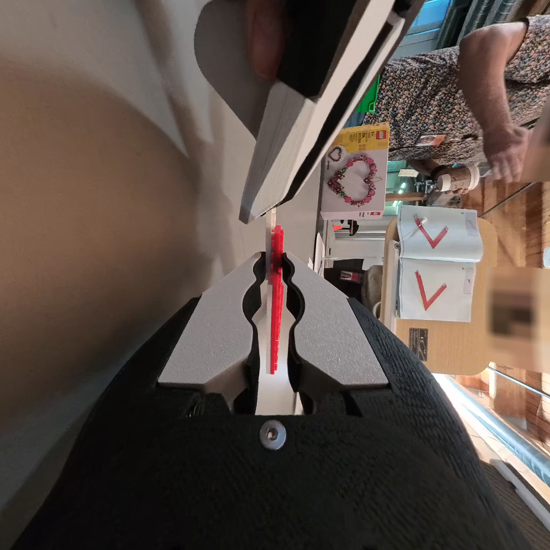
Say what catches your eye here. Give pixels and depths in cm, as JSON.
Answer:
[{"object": "open instruction booklet", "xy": [437, 261], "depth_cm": 48.4}]

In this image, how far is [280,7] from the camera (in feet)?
0.225

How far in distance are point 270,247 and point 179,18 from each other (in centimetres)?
11.1

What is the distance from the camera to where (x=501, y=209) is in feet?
12.627

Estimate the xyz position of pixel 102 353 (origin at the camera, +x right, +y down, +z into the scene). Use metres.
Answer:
(-0.061, 0.028, 0.081)

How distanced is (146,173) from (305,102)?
0.066 meters

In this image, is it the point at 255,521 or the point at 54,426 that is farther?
the point at 54,426

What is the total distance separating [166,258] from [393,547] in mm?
110

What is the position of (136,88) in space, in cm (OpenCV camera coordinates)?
(-5.2, -7.0, 8.7)

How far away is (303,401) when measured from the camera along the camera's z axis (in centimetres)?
44.8

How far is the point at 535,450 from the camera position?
2.295 m

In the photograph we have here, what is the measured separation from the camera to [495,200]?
401.4 cm

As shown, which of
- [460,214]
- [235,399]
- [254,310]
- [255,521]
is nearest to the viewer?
[255,521]

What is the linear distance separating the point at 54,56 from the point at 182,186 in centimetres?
5.4

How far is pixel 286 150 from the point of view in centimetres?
8.6

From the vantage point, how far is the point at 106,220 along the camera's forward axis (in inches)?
3.14

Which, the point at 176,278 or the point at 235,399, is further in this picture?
the point at 235,399

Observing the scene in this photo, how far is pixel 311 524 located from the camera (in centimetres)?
3.9
